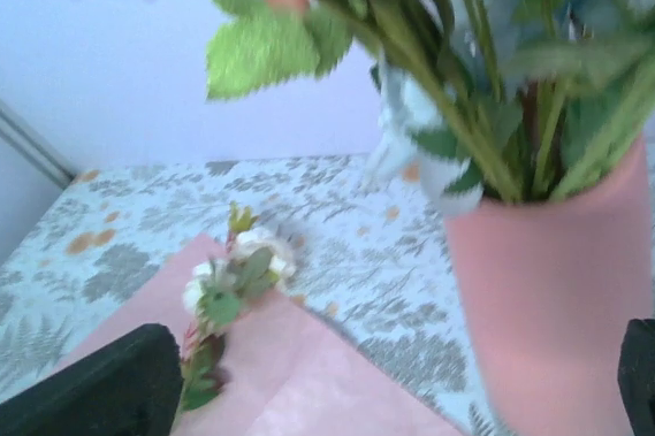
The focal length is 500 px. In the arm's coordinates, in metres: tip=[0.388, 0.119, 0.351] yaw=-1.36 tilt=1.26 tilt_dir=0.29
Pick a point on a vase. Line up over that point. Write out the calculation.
Vase: pixel (549, 259)
Going straight down, the gripper lands: below the picture
Offset right in the picture ≈ 0.036 m
Offset up in the picture ≈ 0.076 m
Picture right, in the arm's axes = (cos(yaw), sin(yaw)) = (cos(-1.36), sin(-1.36)) = (0.209, -0.978)
Picture up, in the arm's axes = (-sin(yaw), cos(yaw)) = (0.978, 0.209)
Move = offset right × picture right + offset up × picture up = 0.036 × (0.209, -0.978) + 0.076 × (0.978, 0.209) = (0.082, -0.019) m
New position = tip + move = (0.388, 0.119) + (0.082, -0.019) = (0.470, 0.100) m
Length of the move = √(0.082² + (-0.019)²) = 0.084 m
Lined up before the move (within 0.02 m)? 0.084 ≥ 0.02, so no
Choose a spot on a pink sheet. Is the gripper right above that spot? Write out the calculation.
Pink sheet: pixel (305, 395)
Going straight down, the gripper lands: below the picture
Offset right in the picture ≈ -0.184 m
Offset up in the picture ≈ 0.137 m
Picture right, in the arm's axes = (cos(yaw), sin(yaw)) = (cos(-1.36), sin(-1.36)) = (0.209, -0.978)
Picture up, in the arm's axes = (-sin(yaw), cos(yaw)) = (0.978, 0.209)
Move = offset right × picture right + offset up × picture up = -0.184 × (0.209, -0.978) + 0.137 × (0.978, 0.209) = (0.096, 0.209) m
New position = tip + move = (0.388, 0.119) + (0.096, 0.209) = (0.484, 0.328) m
Length of the move = √(0.096² + 0.209²) = 0.230 m
Lined up (within 0.02 m)? 0.230 ≥ 0.02, so no
